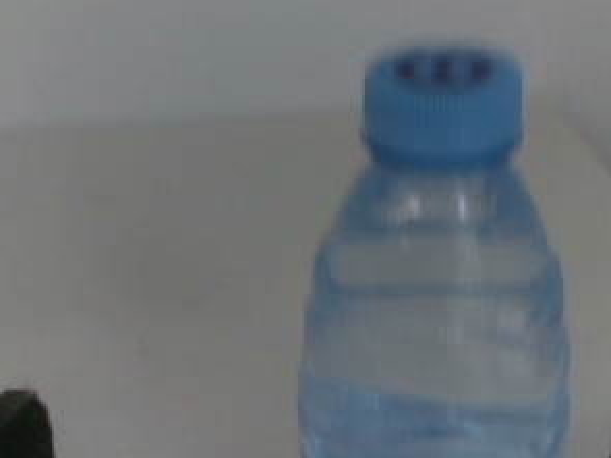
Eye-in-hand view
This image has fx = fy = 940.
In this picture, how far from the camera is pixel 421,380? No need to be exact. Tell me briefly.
Estimated at 19 centimeters.
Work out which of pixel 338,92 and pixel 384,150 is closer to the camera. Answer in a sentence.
Pixel 384,150 is closer.
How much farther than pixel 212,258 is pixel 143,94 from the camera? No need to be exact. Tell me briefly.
13 centimeters more distance.
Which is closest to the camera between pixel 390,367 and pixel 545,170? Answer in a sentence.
Pixel 390,367 sits closer.
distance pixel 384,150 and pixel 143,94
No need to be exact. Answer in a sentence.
They're about 38 centimeters apart.
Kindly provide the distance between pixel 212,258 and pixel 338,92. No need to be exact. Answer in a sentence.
It comes to 18 centimeters.
